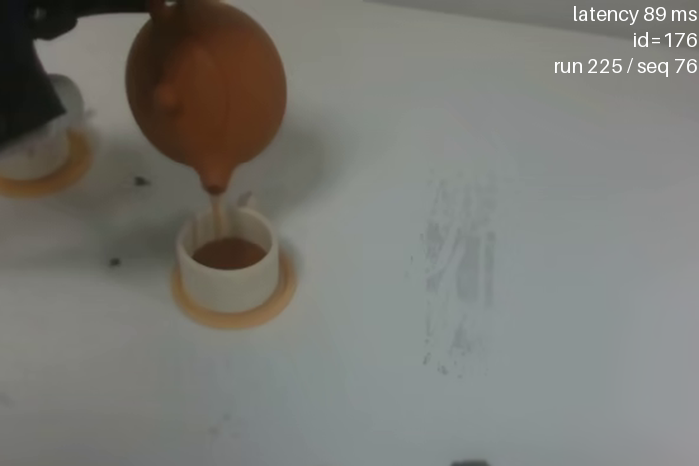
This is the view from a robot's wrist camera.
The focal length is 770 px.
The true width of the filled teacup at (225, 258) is 0.056 m.
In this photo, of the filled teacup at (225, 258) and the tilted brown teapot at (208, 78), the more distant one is the filled teacup.
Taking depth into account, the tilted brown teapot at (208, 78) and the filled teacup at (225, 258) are 0.125 m apart.
